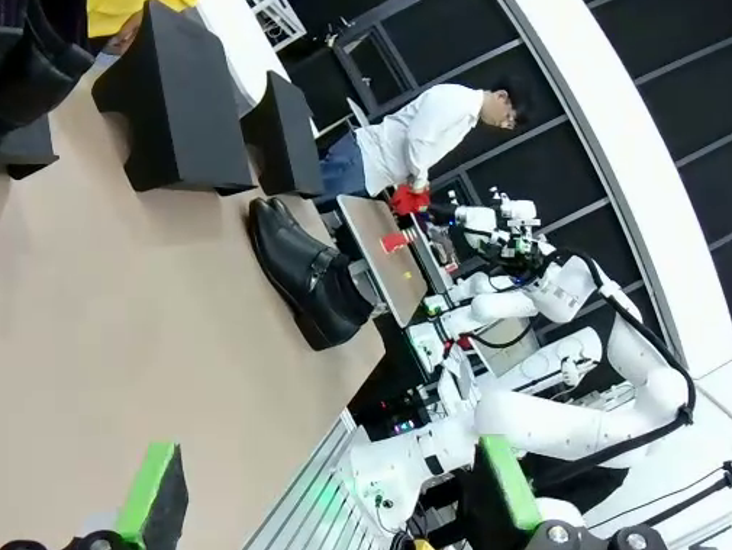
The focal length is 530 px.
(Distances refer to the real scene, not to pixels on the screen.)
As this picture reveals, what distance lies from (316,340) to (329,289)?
0.277 ft

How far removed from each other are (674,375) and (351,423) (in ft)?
2.342

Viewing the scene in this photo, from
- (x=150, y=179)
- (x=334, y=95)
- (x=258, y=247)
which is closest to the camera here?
(x=150, y=179)

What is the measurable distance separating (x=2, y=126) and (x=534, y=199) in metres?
4.471

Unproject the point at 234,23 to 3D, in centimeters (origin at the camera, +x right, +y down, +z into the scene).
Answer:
(-37.9, -74.9, 140.6)

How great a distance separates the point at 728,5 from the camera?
336.5cm

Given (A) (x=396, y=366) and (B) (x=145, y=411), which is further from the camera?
(A) (x=396, y=366)

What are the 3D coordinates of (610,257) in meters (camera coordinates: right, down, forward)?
(2.110, -0.170, 4.199)

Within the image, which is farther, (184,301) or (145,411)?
(184,301)

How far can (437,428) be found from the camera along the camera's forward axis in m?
1.023

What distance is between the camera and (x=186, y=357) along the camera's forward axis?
51.6 centimetres

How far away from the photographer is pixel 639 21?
3670mm

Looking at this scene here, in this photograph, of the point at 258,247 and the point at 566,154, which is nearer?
the point at 258,247

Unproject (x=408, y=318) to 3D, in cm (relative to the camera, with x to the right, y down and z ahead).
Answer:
(17.2, 17.6, 213.5)

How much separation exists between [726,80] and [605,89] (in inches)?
45.57

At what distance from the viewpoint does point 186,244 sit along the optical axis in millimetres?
623

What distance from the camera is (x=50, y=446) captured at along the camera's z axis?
30.9cm

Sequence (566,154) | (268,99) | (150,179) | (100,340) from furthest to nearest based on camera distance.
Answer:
1. (566,154)
2. (268,99)
3. (150,179)
4. (100,340)

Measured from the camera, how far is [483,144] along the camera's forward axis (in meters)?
4.425

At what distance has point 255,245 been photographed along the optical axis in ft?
2.654

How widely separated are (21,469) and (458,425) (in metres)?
0.855

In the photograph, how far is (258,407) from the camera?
0.603 metres

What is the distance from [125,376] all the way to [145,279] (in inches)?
5.01
